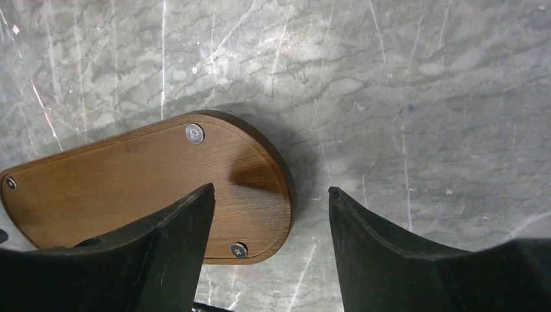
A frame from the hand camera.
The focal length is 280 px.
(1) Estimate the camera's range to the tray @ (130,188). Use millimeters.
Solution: 194 millimeters.
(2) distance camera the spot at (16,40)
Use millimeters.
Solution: 220 millimeters.
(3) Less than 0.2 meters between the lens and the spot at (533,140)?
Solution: Yes.
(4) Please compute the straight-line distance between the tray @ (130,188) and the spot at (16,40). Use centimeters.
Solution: 15.6 centimeters.
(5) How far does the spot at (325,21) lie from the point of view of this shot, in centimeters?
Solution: 13.6 centimeters.
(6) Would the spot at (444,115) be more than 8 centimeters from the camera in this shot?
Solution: Yes.
